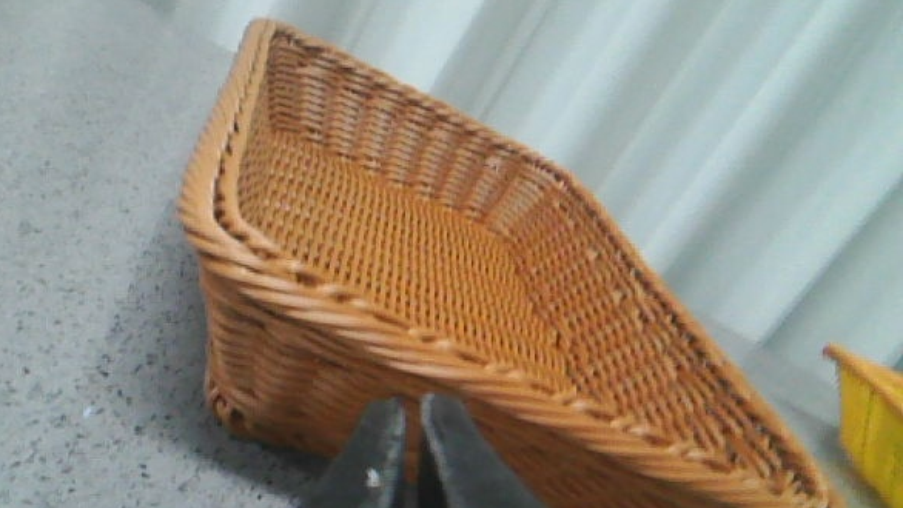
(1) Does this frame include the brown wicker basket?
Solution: Yes.
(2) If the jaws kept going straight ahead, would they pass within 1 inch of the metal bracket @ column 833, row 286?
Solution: I can't spot any metal bracket.
